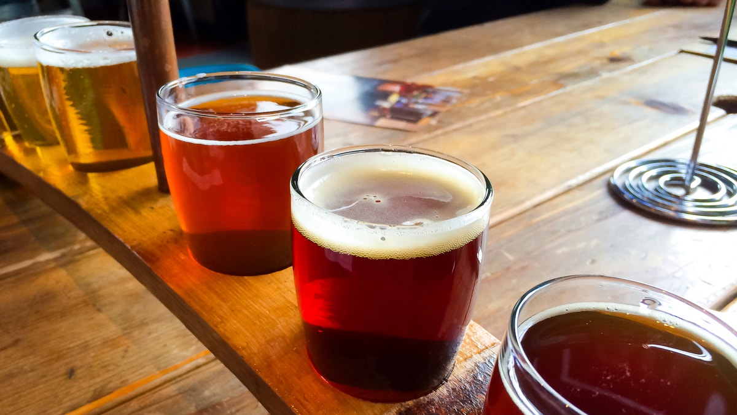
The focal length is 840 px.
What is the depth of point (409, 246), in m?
0.253
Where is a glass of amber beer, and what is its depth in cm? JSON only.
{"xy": [386, 265], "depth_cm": 25.4}
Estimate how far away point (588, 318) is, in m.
0.247
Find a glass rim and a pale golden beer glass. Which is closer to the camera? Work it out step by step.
Glass rim: at (395, 150), depth ≈ 29.3 cm
Pale golden beer glass: at (95, 94), depth ≈ 37.8 cm
Compare the depths: 29.3 < 37.8
Closer to the camera: glass rim
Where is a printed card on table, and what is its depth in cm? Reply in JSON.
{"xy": [377, 99], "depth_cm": 55.6}
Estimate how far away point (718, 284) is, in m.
0.355
